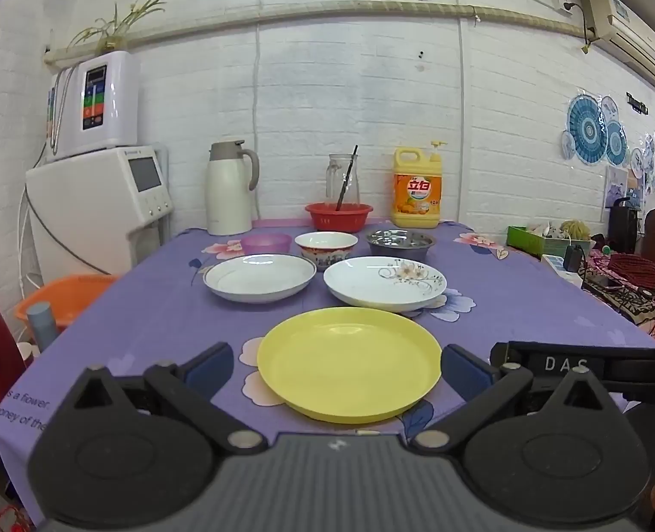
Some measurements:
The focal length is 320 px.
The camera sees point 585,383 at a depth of 0.07m.
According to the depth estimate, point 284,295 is 0.43m from the camera.
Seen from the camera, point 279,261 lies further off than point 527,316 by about 0.16m.
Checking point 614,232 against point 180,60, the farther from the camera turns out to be point 614,232.
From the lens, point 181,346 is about 0.33m away.
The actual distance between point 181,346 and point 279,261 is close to 0.25m.
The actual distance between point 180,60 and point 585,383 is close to 1.13m.
